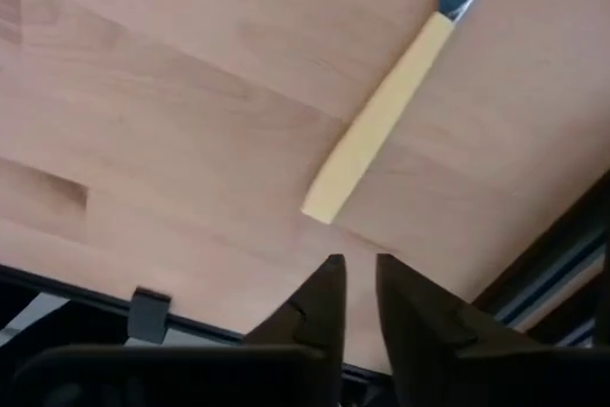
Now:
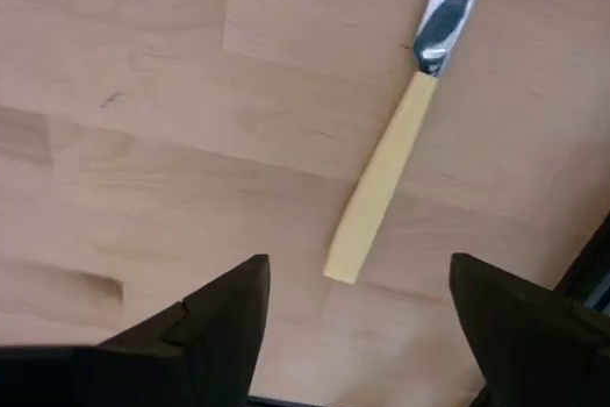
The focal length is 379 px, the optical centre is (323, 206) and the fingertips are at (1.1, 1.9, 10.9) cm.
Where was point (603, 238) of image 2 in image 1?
[573, 217]
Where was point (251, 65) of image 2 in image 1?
out of view
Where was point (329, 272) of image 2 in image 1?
[307, 210]
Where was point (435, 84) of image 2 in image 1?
[450, 30]
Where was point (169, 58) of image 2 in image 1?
out of view
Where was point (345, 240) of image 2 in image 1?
[328, 179]
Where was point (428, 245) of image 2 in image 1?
[407, 198]
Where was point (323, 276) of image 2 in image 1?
[300, 212]
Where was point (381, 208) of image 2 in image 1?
[370, 153]
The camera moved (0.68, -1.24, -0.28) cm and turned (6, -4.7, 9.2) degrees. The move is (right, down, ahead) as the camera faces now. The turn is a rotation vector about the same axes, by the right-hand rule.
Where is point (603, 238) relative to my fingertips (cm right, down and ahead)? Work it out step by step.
In image 1: (573, 217)
Lens distortion: small
With the camera's turn undone = (573, 217) rotated by (-6, 4.7, -9.2) degrees = (623, 213)
Shift in y = 213 − 238 = -25 px
Pixels from centre = 213 − 206 = 7 px
Depth = (focal length × move down − pixels from centre × move ahead) / shift = (379 × (-1.24) − 7 × (-0.28)) / (-25) = (-469.96 − (-1.96)) / (-25) = -468 / (-25) = 18.7 cm
Right of the camera ≈ 14.0 cm
Down from the camera ≈ 1.6 cm
Offset = (right, down, depth) − fingertips = (14.0, 1.6, 18.7) − (1.1, 1.9, 10.9) = (12.9, -0.3, 7.8) cm
Between the fingers? no
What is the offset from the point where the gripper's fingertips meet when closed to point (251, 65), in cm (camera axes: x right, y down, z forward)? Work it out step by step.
In image 1: out of view, so can't triangulate
Depth by eye ≈ 16.1 cm
Right of the camera = (x − centre x) × depth / focal length = (251 − 323) × 16.1 / 379 = -3.1 cm
Down from the camera = (y − centre y) × depth / focal length = (65 − 206) × 16.1 / 379 = -6.0 cm
Offset = (right, down, depth) − fingertips = (-3.1, -6.0, 16.1) − (1.1, 1.9, 10.9) = (-4.2, -7.9, 5.2) cm
Between the fingers? no
